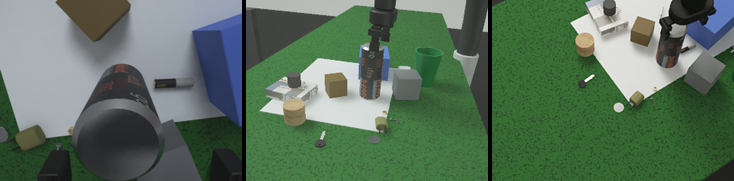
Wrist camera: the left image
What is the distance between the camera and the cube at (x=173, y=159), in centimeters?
19.9
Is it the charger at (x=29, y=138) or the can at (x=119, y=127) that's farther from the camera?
charger
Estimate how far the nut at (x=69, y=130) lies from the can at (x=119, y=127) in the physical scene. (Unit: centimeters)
16.1
